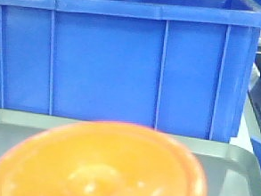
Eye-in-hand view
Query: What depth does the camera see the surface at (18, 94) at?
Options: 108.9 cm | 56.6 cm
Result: 56.6 cm
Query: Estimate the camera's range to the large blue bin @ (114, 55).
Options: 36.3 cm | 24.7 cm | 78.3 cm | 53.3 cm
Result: 53.3 cm
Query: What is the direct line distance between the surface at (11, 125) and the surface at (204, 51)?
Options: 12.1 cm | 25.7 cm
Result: 25.7 cm
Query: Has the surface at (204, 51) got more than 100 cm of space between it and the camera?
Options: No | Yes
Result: No
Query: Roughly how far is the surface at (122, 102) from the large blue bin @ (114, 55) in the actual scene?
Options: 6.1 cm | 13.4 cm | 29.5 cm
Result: 6.1 cm
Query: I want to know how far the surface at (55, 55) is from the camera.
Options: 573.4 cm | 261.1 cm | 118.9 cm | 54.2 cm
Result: 54.2 cm
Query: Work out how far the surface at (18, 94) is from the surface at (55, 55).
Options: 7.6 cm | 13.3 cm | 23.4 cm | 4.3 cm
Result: 7.6 cm
